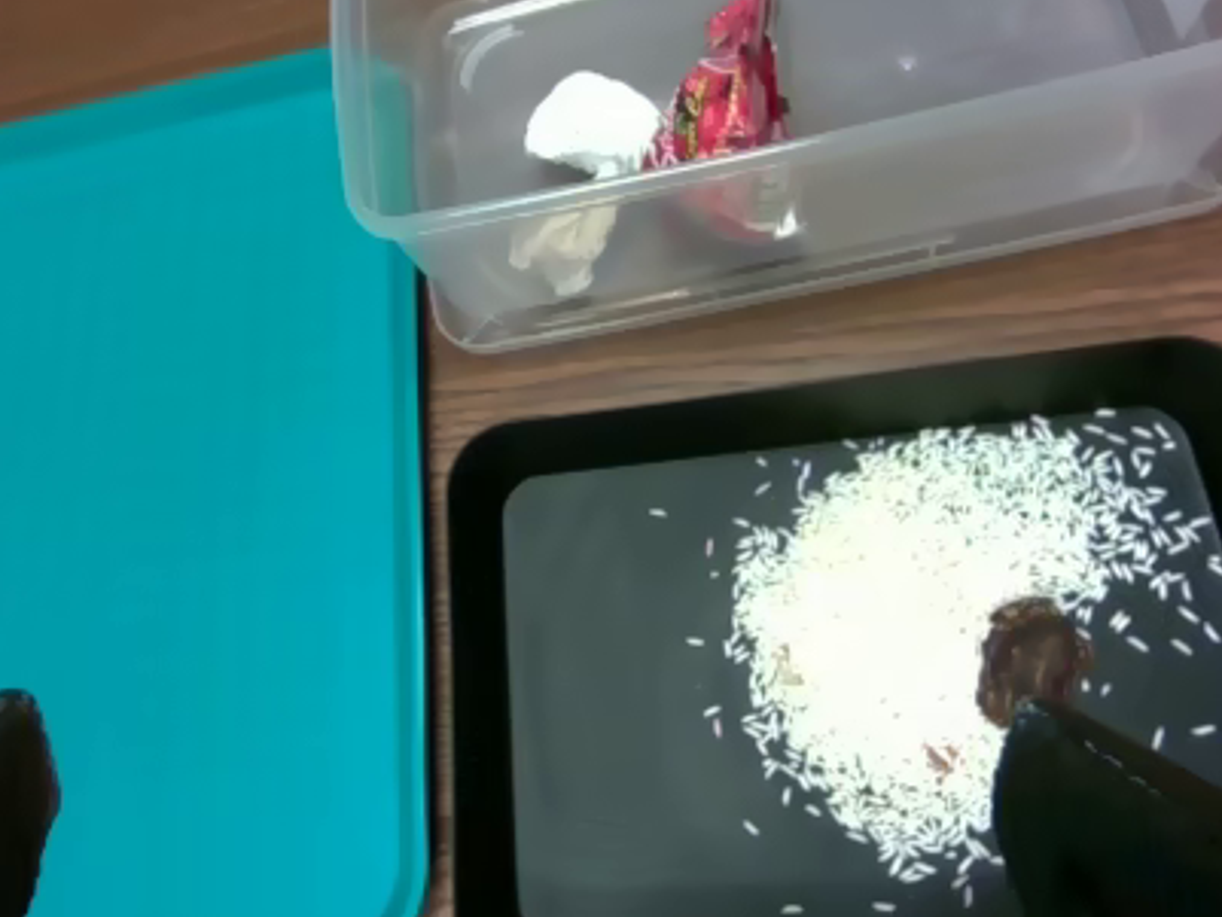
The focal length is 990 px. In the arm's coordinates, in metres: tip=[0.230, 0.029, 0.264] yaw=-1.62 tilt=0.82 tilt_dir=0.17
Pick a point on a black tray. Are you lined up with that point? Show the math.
Black tray: pixel (574, 817)
Going straight down, the gripper lands at: (700, 765)
Offset right in the image: about -0.045 m
Offset up in the image: about -0.017 m
Image right, in the arm's axes = (cos(yaw), sin(yaw)) = (cos(-1.62), sin(-1.62)) = (-0.049, -0.999)
Image up, in the arm's axes = (-sin(yaw), cos(yaw)) = (0.999, -0.049)
Move = offset right * image right + offset up * image up = -0.045 * (-0.049, -0.999) + (-0.017) * (0.999, -0.049) = (-0.015, 0.046) m
Target = tip + move = (0.230, 0.029) + (-0.015, 0.046) = (0.215, 0.075) m
Distance to move = sqrt((-0.015)^2 + 0.046^2) = 0.048 m
Lined up (within 0.02 m)? 0.048 >= 0.02, so no
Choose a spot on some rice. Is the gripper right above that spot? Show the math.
Rice: pixel (891, 638)
Going straight down, the gripper lands at: (700, 765)
Offset right in the image: about 0.067 m
Offset up in the image: about 0.041 m
Image right, in the arm's axes = (cos(yaw), sin(yaw)) = (cos(-1.62), sin(-1.62)) = (-0.049, -0.999)
Image up, in the arm's axes = (-sin(yaw), cos(yaw)) = (0.999, -0.049)
Move = offset right * image right + offset up * image up = 0.067 * (-0.049, -0.999) + 0.041 * (0.999, -0.049) = (0.038, -0.069) m
Target = tip + move = (0.230, 0.029) + (0.038, -0.069) = (0.268, -0.040) m
Distance to move = sqrt(0.038^2 + (-0.069)^2) = 0.079 m
Lined up (within 0.02 m)? 0.079 >= 0.02, so no
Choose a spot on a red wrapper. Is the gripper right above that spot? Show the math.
Red wrapper: pixel (726, 89)
Going straight down, the gripper lands at: (700, 765)
Offset right in the image: about 0.027 m
Offset up in the image: about 0.254 m
Image right, in the arm's axes = (cos(yaw), sin(yaw)) = (cos(-1.62), sin(-1.62)) = (-0.049, -0.999)
Image up, in the arm's axes = (-sin(yaw), cos(yaw)) = (0.999, -0.049)
Move = offset right * image right + offset up * image up = 0.027 * (-0.049, -0.999) + 0.254 * (0.999, -0.049) = (0.252, -0.039) m
Target = tip + move = (0.230, 0.029) + (0.252, -0.039) = (0.482, -0.010) m
Distance to move = sqrt(0.252^2 + (-0.039)^2) = 0.255 m
Lined up (within 0.02 m)? 0.255 >= 0.02, so no
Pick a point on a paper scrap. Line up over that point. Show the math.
Paper scrap: pixel (589, 123)
Going straight down, the gripper lands at: (700, 765)
Offset right in the image: about -0.030 m
Offset up in the image: about 0.251 m
Image right, in the arm's axes = (cos(yaw), sin(yaw)) = (cos(-1.62), sin(-1.62)) = (-0.049, -0.999)
Image up, in the arm's axes = (-sin(yaw), cos(yaw)) = (0.999, -0.049)
Move = offset right * image right + offset up * image up = -0.030 * (-0.049, -0.999) + 0.251 * (0.999, -0.049) = (0.252, 0.018) m
Target = tip + move = (0.230, 0.029) + (0.252, 0.018) = (0.482, 0.047) m
Distance to move = sqrt(0.252^2 + 0.018^2) = 0.253 m
Lined up to begin with (within 0.02 m)? 0.253 >= 0.02, so no
